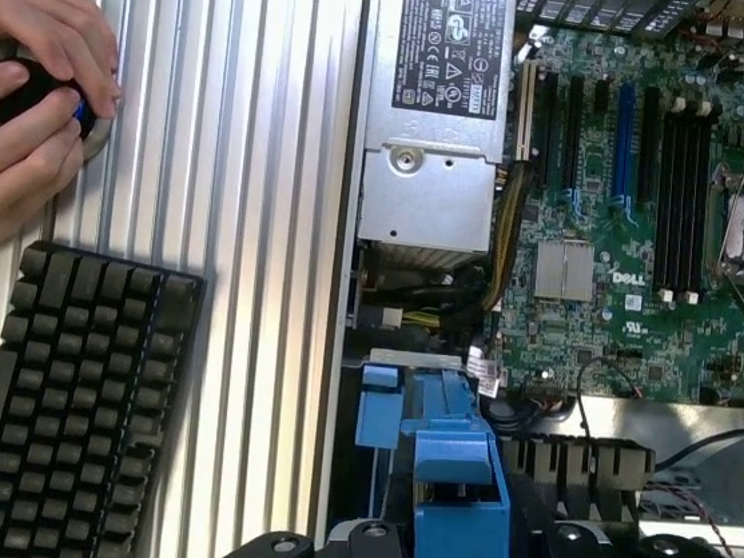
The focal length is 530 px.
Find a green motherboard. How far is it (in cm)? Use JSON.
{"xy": [743, 341], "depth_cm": 40.9}
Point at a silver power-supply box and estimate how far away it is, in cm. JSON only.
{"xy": [437, 112], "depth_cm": 24.7}
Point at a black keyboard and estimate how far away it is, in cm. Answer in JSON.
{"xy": [90, 357], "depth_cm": 35.6}
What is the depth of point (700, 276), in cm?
40.3
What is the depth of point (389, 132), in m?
0.244
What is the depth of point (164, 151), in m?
0.399
